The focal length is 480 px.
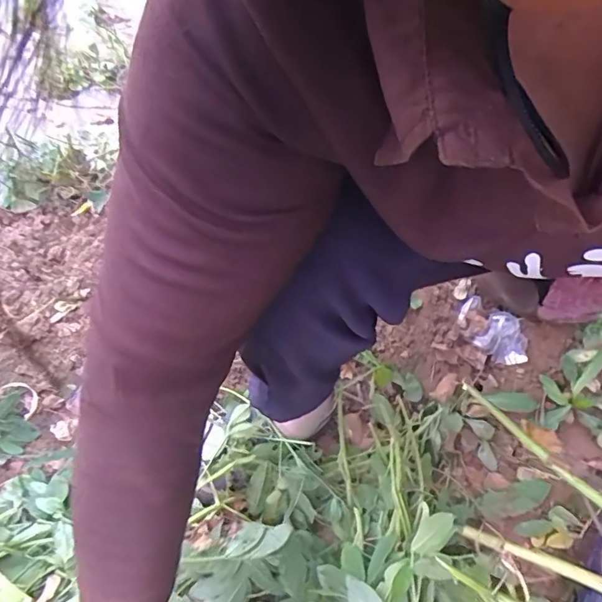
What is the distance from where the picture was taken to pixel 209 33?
0.199 metres

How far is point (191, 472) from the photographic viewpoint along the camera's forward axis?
1.145ft

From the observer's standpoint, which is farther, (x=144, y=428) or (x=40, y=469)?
(x=40, y=469)

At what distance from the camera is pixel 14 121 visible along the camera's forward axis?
1.050 meters

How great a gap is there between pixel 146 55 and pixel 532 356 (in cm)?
68.1

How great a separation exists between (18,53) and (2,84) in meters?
0.289

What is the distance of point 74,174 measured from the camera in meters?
0.902

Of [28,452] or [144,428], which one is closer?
[144,428]

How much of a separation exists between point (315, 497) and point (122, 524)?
1.140 feet

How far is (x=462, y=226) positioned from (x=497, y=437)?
0.500 m

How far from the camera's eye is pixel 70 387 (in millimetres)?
708

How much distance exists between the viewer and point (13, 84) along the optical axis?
1.205m

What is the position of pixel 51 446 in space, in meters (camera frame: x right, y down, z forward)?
(-0.352, 0.206, 0.675)

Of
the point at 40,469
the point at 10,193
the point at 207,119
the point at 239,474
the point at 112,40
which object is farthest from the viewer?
the point at 112,40

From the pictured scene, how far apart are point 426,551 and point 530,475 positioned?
233mm

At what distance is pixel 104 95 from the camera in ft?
3.782

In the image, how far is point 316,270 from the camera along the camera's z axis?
0.295 metres

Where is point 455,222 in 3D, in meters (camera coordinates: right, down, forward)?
(0.082, -0.042, 0.255)

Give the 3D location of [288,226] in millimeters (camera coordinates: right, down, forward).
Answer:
(-7, -40, 256)

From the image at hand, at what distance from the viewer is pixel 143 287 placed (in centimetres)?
27.5

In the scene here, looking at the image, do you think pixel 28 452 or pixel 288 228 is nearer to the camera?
pixel 288 228

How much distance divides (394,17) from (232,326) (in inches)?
7.10

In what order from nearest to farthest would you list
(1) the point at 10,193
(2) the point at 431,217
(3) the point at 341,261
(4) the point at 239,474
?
(2) the point at 431,217 < (3) the point at 341,261 < (4) the point at 239,474 < (1) the point at 10,193
